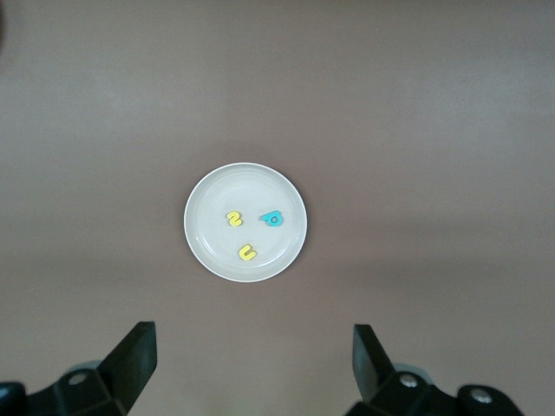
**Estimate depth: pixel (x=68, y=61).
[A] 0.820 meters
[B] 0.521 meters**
[B]

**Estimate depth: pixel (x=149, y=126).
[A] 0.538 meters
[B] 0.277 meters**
[A]

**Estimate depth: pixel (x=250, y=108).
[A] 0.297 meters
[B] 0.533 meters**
[B]

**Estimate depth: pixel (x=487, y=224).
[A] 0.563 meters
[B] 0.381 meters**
[A]

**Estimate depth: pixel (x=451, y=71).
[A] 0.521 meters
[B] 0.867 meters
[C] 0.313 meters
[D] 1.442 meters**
[A]

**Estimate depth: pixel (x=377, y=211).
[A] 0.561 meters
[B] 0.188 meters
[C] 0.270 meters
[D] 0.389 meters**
[A]

